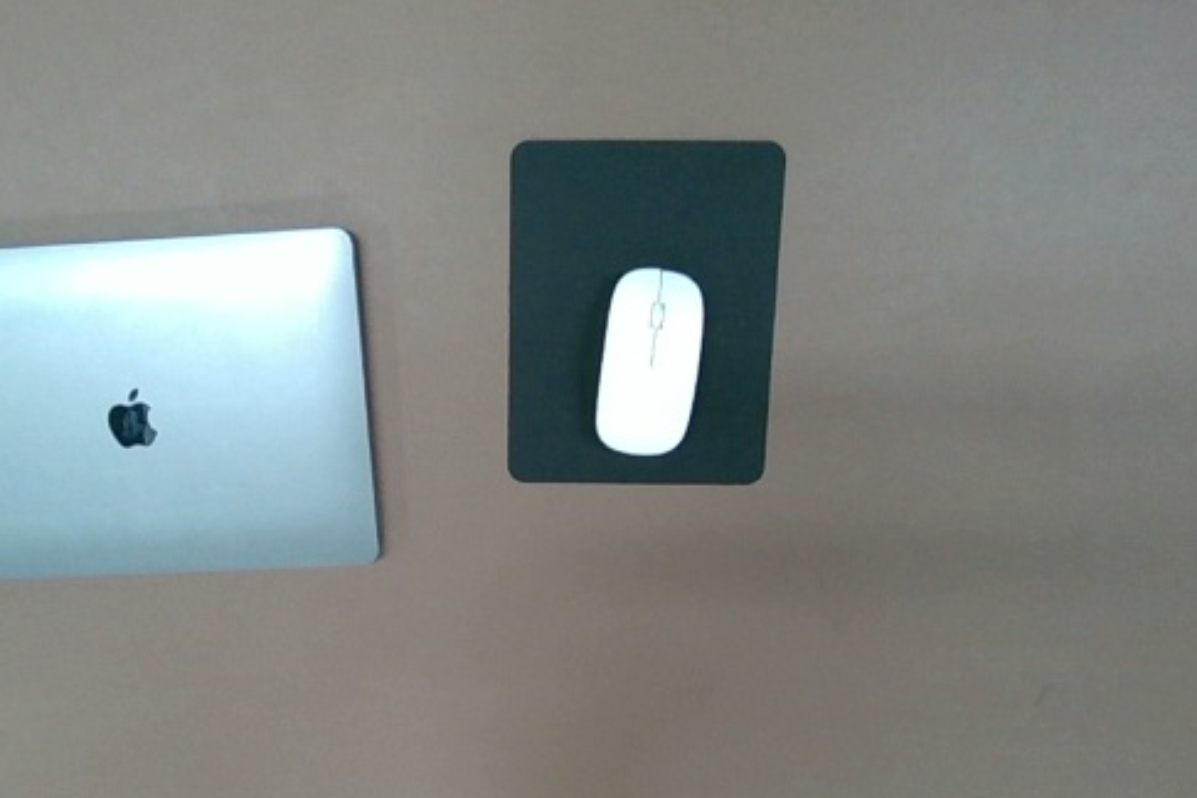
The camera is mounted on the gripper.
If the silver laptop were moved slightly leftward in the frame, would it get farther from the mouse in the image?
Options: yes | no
yes
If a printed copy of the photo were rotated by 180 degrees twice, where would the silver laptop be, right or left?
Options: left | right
left
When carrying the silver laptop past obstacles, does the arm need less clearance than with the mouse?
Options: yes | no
no
